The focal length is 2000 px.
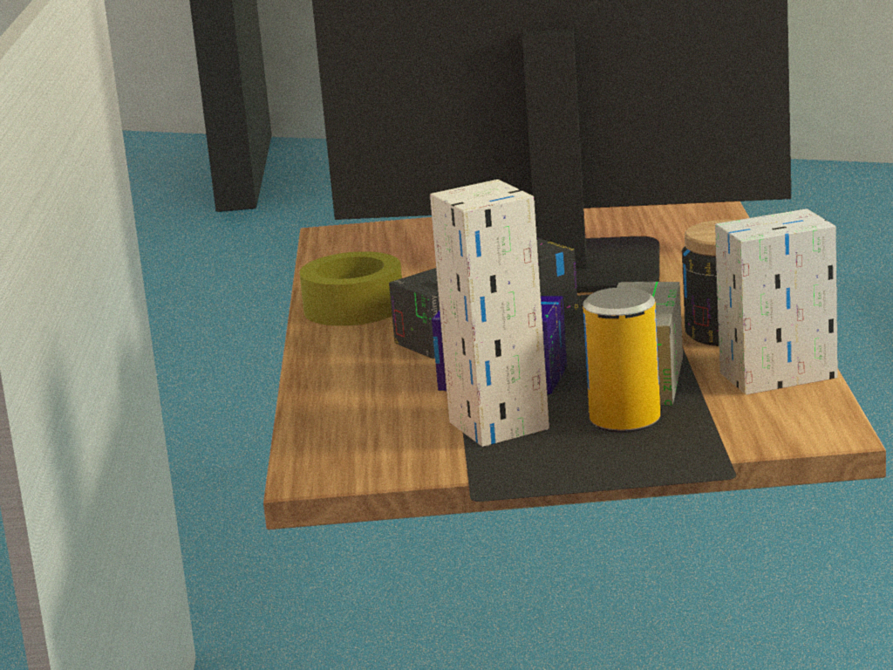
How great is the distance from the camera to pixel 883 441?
325.1 cm

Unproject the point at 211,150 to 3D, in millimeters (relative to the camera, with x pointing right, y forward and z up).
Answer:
(-558, 4742, 438)

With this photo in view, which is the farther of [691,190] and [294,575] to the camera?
[294,575]

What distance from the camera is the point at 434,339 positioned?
1962mm

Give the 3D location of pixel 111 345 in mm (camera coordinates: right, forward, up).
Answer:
(-383, 2283, -12)

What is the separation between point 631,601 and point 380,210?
2.644ft

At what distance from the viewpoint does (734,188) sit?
2.241 metres

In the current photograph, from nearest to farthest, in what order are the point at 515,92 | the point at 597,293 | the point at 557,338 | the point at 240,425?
the point at 597,293, the point at 557,338, the point at 515,92, the point at 240,425

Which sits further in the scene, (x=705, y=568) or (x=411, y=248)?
(x=705, y=568)

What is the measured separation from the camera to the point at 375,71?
223.7 cm

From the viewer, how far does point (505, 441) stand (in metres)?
1.850

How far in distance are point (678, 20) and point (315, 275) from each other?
486mm

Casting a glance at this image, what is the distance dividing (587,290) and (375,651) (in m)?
0.754

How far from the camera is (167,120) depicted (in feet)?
18.267

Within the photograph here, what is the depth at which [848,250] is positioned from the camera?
13.653ft

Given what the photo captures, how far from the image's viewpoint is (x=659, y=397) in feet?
6.229

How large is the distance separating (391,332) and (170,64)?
350.0 centimetres
